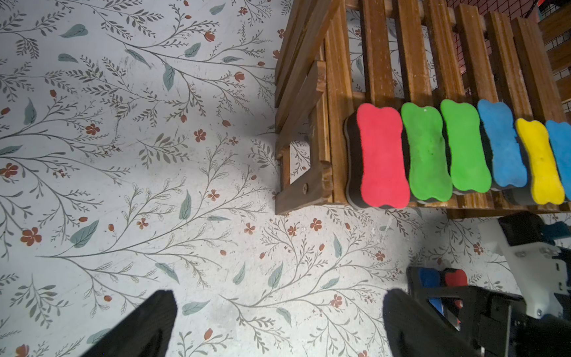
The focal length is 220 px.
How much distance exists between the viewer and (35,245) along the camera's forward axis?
22.8 cm

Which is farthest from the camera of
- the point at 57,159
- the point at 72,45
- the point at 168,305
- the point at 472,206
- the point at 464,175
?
the point at 72,45

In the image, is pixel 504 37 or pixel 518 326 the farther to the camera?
pixel 504 37

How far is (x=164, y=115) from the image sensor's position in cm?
28.9

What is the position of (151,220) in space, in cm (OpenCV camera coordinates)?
(-16.3, 4.8, 26.2)

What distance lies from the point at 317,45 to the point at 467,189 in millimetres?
153

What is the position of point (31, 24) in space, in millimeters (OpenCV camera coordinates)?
(-329, -187, 268)

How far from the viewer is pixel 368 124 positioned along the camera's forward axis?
0.159 metres

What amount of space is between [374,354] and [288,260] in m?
0.158

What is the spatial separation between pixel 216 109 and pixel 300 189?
0.631ft

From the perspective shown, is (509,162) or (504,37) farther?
(504,37)

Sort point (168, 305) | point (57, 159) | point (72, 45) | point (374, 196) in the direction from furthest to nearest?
point (72, 45), point (57, 159), point (374, 196), point (168, 305)

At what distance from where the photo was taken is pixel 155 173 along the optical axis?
0.895ft

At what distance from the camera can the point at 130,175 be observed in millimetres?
265

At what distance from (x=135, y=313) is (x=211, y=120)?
262 millimetres

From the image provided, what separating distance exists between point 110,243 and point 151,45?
0.253 metres

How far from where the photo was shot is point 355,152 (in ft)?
0.525

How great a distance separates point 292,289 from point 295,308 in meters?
0.021

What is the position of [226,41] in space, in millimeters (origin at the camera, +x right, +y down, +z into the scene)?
(-91, -198, 334)

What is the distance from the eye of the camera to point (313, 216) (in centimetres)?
31.3

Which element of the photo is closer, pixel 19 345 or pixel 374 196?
pixel 374 196

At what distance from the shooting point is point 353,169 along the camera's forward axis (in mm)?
160

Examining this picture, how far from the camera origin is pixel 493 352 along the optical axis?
0.205 m
